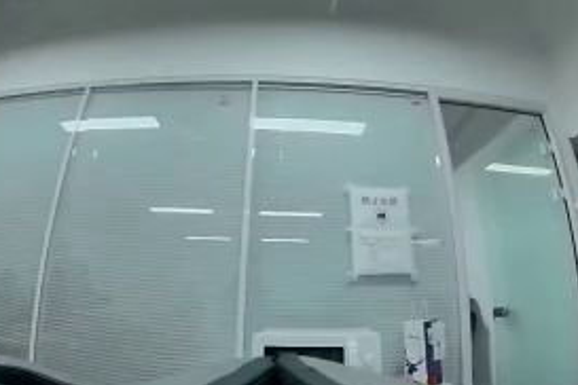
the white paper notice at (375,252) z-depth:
1516mm
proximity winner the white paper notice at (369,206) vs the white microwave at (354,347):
The white microwave
